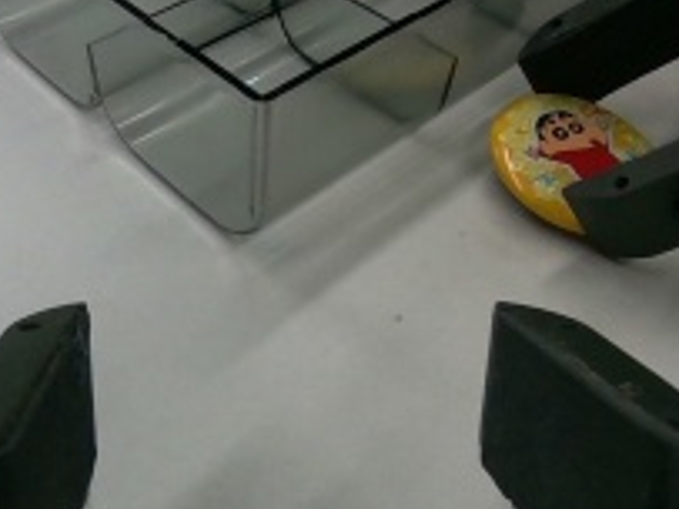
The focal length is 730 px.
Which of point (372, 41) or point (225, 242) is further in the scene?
point (225, 242)

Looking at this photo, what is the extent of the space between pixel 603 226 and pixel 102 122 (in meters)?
0.125

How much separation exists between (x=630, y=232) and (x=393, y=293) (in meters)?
0.050

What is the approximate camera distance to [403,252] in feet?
0.560

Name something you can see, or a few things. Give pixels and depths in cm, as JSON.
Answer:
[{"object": "badge", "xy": [566, 145], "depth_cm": 18.5}]

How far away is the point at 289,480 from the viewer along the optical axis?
0.130 meters

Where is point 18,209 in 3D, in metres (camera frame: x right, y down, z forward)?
(-0.077, -0.011, 0.167)

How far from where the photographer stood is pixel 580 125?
0.190 metres

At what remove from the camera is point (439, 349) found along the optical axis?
6.05 inches

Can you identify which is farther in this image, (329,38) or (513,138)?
(329,38)

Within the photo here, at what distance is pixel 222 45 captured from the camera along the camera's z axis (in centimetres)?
20.1

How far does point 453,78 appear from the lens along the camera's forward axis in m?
0.182

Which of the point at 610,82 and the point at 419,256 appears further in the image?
the point at 610,82

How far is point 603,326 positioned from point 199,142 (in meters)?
0.094

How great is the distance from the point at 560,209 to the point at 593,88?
4.5 centimetres

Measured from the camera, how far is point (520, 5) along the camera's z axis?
0.598ft

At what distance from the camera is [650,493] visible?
0.064 metres

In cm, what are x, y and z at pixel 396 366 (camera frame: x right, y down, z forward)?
(1.1, 2.3, 15.0)
